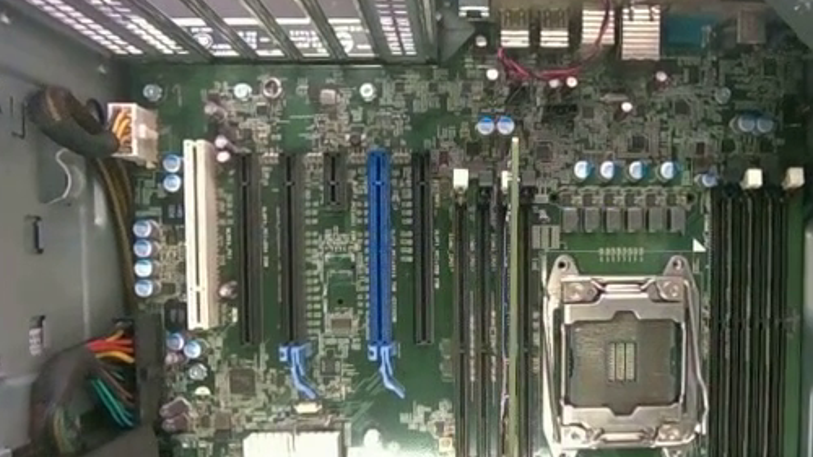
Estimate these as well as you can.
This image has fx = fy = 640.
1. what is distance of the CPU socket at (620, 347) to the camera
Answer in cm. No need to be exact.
Roughly 31 cm.
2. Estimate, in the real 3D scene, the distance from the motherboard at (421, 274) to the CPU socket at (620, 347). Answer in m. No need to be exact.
Roughly 0.10 m.
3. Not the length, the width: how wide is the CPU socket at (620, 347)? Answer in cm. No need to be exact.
Roughly 8 cm.
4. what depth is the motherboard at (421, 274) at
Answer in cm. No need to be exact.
Roughly 31 cm.
